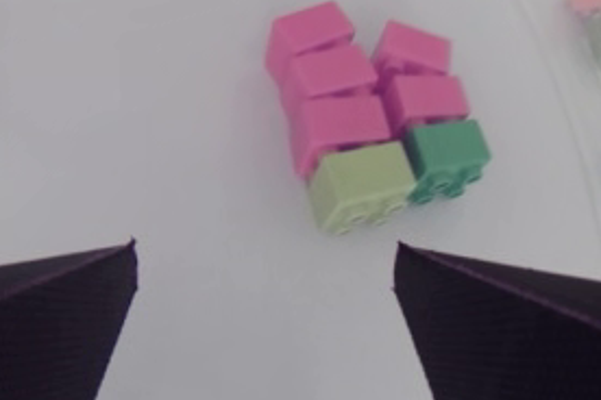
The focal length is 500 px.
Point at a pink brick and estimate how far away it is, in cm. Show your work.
Location: (338, 122)
Endpoints: (321, 99), (344, 148)
Apparent size = √((344 - 321)² + (148 - 99)²) = 54 px
True size ≈ 2.1 cm
Depth = focal length · true size / apparent size = 500 · 2.1 / 54 = 19.4 cm
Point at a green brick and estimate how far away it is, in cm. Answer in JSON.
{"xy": [449, 153], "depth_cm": 18.5}
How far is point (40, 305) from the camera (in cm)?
6.7
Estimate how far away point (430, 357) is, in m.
0.086
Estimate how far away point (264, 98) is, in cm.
22.3
